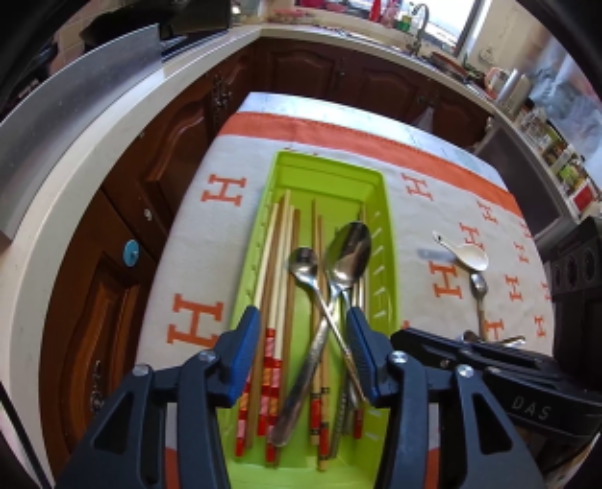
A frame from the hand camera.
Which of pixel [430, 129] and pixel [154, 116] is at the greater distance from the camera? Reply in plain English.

Of the two, pixel [430, 129] and pixel [154, 116], the farther is pixel [430, 129].

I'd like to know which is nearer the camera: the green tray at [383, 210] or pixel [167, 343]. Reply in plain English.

Looking at the green tray at [383, 210] and pixel [167, 343], what sits nearer the lens is pixel [167, 343].

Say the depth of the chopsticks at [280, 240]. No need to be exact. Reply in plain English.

The estimated depth of the chopsticks at [280, 240] from the camera is 217 mm.

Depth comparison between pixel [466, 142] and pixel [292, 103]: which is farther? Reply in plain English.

For pixel [466, 142] versus pixel [292, 103], the deeper object is pixel [466, 142].

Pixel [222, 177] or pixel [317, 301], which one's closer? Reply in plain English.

Of pixel [317, 301] and pixel [222, 177], the shallower in depth is pixel [317, 301].

